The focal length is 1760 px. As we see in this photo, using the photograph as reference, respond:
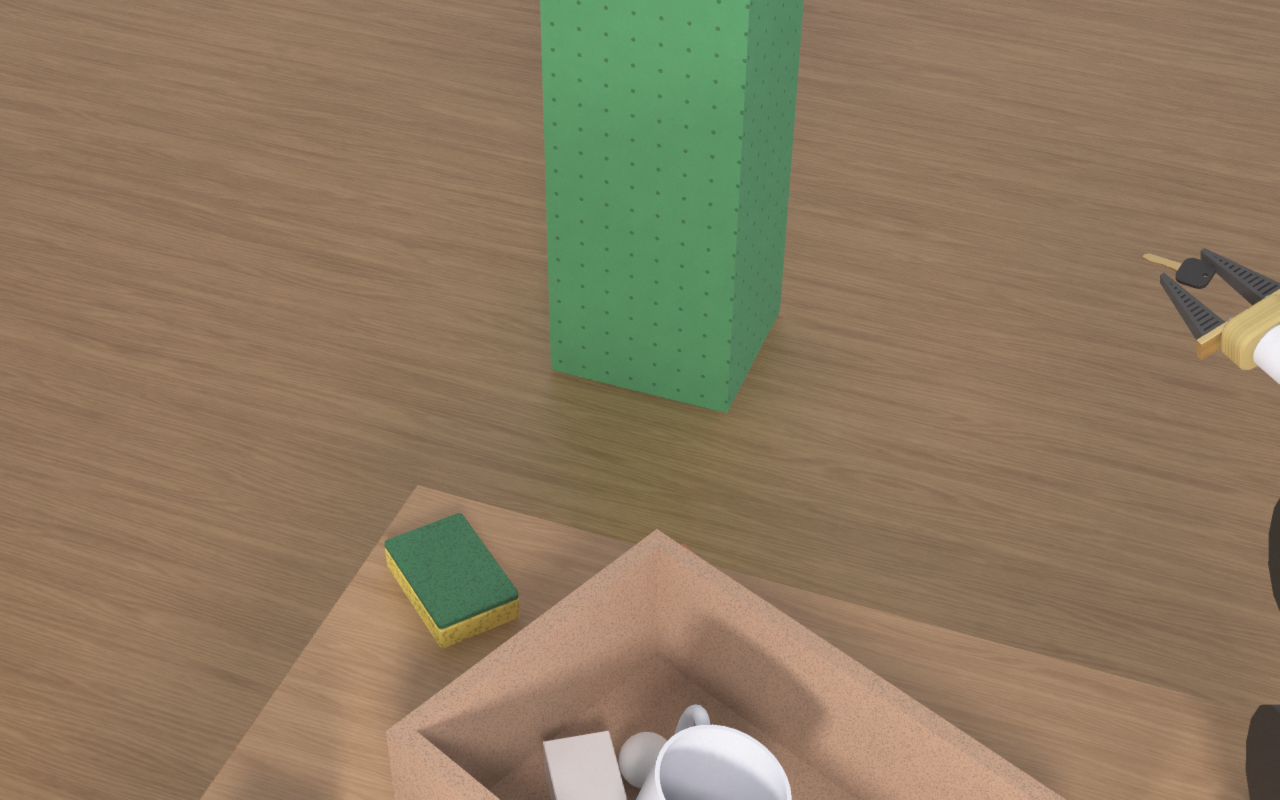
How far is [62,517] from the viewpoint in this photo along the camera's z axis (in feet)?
8.182

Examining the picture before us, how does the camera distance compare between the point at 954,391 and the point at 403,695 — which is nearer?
the point at 403,695

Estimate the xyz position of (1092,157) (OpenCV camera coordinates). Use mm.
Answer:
(837, -448, 3247)

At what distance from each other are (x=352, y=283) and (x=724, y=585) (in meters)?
1.794

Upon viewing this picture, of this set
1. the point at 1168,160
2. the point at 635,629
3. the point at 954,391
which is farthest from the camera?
the point at 1168,160

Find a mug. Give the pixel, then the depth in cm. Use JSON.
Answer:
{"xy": [713, 765], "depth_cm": 117.4}

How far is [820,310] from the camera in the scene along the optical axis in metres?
2.882

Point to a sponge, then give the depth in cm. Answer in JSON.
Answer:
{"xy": [452, 579], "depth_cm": 137.5}

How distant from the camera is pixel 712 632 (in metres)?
1.277

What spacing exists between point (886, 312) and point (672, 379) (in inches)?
16.75

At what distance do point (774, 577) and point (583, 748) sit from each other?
1197 millimetres

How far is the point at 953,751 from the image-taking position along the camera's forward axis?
3.747ft

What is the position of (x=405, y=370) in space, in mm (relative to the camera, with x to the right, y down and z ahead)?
(-368, -46, 2753)

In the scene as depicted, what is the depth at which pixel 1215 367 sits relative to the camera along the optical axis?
2.778 meters

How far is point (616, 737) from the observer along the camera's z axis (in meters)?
1.289

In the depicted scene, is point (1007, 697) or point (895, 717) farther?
point (1007, 697)

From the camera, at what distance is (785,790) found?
1128 mm

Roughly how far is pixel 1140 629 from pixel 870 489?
0.430 m

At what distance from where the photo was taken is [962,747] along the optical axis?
3.734 feet
